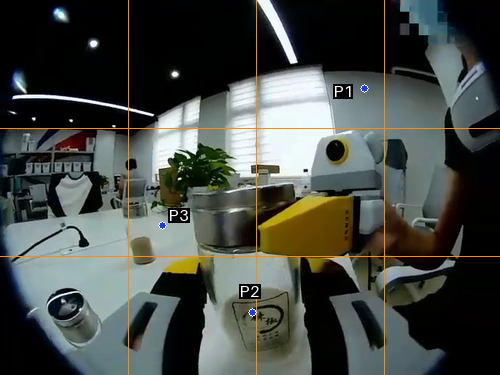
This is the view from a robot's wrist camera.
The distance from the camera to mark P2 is 6.8 centimetres.
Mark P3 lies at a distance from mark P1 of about 273.2 centimetres.
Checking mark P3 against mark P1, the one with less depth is mark P3.
